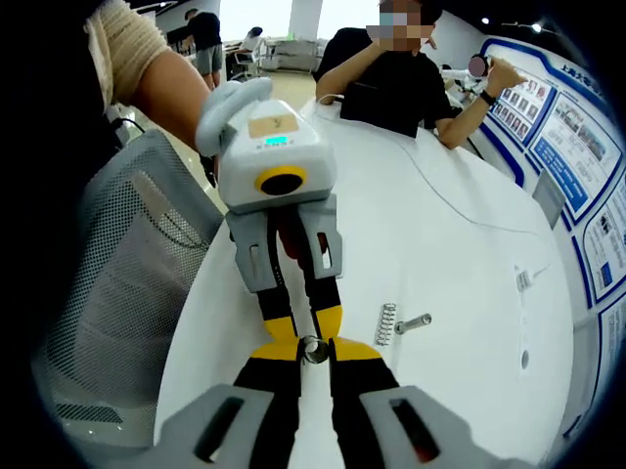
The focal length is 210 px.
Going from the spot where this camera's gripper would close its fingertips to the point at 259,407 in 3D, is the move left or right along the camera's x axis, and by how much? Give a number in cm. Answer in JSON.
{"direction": "left", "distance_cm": 2.1}

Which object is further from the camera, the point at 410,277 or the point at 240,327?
the point at 410,277

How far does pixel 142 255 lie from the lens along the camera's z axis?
0.599 ft

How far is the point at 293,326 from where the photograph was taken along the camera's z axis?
0.142 metres

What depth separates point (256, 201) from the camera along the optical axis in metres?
0.128

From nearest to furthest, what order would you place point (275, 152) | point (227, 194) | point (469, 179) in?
point (275, 152)
point (227, 194)
point (469, 179)

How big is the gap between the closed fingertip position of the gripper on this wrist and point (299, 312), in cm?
9.7

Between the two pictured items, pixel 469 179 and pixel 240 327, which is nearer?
pixel 240 327

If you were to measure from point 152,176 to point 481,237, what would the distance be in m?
0.553

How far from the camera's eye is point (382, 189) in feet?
1.125

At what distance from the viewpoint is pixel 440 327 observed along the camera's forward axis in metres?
0.224

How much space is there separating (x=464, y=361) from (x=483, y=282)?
0.146m

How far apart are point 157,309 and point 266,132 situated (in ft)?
0.842

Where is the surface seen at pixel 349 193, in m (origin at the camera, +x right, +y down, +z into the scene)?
(0.053, -0.078, 0.325)

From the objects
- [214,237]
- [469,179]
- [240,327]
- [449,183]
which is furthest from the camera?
[469,179]

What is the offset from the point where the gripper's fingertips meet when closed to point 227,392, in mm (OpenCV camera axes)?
(-32, -14, -77)

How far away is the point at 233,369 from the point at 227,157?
200 mm

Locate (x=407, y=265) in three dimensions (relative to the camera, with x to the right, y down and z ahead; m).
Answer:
(0.126, 0.033, 0.268)

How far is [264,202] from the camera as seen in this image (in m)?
0.132

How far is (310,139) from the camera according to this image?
9.1 cm

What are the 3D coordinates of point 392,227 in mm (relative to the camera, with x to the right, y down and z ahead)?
(116, -23, 300)

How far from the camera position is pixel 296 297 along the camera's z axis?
0.227 meters

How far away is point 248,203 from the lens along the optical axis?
128mm

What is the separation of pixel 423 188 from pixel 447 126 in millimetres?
327

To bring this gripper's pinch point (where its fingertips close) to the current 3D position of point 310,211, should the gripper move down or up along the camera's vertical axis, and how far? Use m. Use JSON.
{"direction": "up", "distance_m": 0.084}

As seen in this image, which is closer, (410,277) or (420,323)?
(420,323)

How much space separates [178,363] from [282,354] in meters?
0.184
